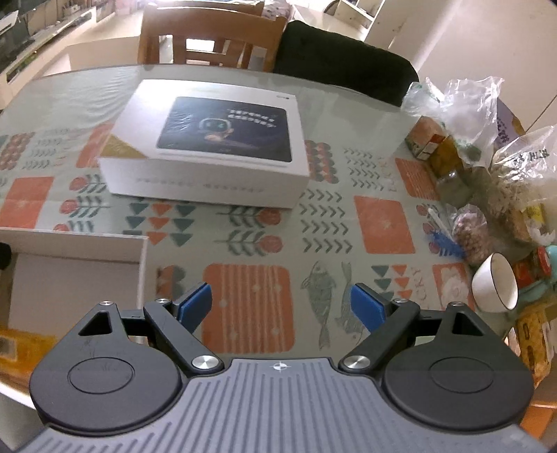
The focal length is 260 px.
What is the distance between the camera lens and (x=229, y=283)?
0.279 meters

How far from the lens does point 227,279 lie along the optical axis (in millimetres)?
281

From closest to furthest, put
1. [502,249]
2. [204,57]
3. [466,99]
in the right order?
[466,99]
[502,249]
[204,57]

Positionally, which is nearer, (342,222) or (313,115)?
(342,222)

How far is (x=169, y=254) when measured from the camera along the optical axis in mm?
276

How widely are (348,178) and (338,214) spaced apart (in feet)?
0.267

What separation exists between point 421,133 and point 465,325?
0.538 meters

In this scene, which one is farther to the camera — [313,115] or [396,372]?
[313,115]

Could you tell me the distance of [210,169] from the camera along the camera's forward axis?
0.889ft

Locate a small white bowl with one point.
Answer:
[494,282]

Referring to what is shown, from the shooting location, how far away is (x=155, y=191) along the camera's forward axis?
0.290 m

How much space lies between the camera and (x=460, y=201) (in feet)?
1.425

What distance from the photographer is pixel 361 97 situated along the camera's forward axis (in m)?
0.599

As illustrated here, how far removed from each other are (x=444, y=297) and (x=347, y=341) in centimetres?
20.0

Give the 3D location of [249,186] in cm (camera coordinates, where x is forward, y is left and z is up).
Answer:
(30.0, 3.9, 4.4)

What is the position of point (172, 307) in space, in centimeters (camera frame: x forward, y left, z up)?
(9.4, 4.5, -3.4)

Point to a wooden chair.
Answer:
[209,38]

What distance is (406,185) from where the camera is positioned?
1.500ft

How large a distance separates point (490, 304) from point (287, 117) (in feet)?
1.501
